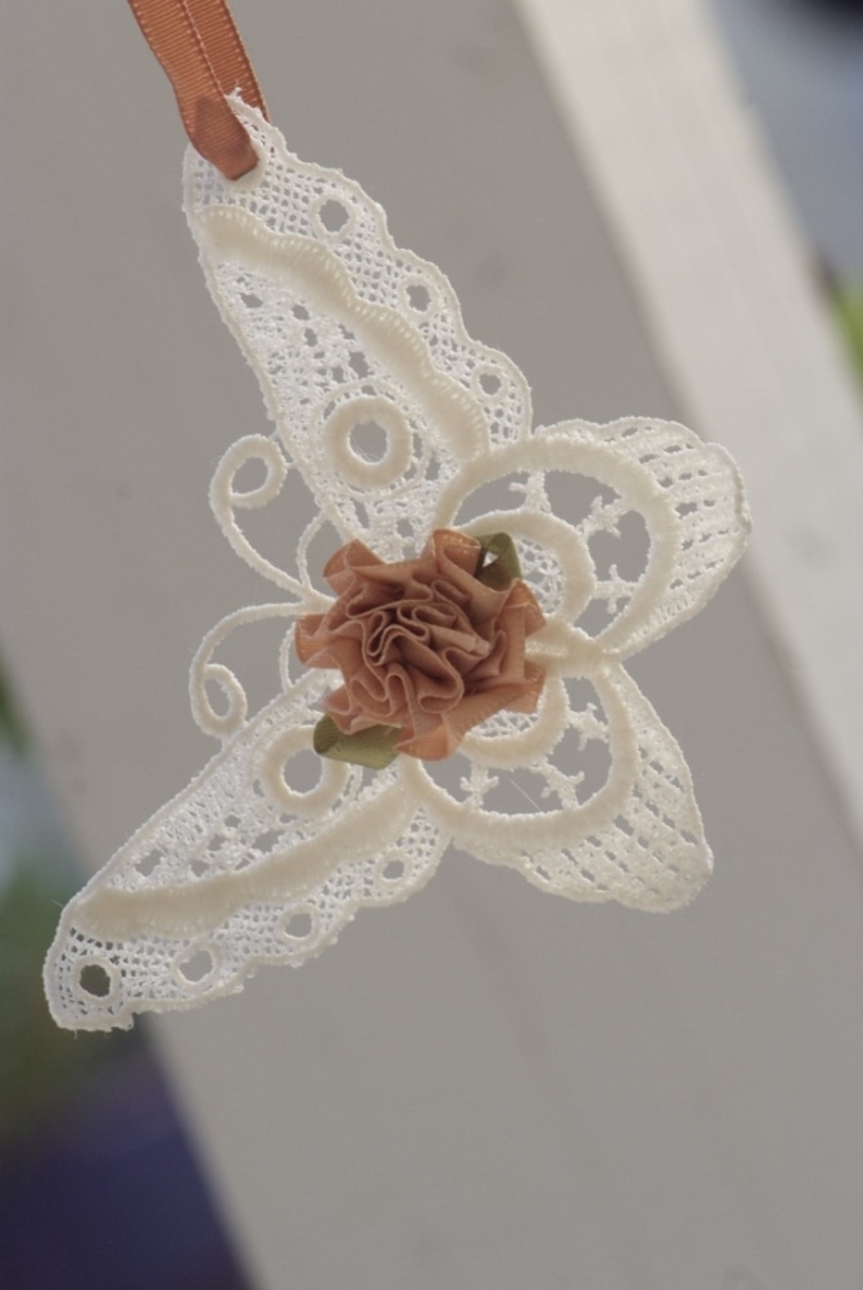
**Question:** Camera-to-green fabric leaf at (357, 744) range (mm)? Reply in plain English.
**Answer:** 224 millimeters or so.

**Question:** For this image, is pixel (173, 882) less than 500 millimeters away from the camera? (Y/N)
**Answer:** Y

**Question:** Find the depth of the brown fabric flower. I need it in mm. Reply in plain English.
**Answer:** Depth: 213 millimeters.

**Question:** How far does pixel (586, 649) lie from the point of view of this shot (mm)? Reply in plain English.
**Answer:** Estimated at 224 millimeters.

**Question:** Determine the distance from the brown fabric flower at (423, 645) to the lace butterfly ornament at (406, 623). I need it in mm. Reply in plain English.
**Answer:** My estimate is 3 millimeters.

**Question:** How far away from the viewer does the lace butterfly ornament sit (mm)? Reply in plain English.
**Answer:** Around 213 millimeters.

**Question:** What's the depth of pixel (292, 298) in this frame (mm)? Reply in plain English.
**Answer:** 226 millimeters from the camera.

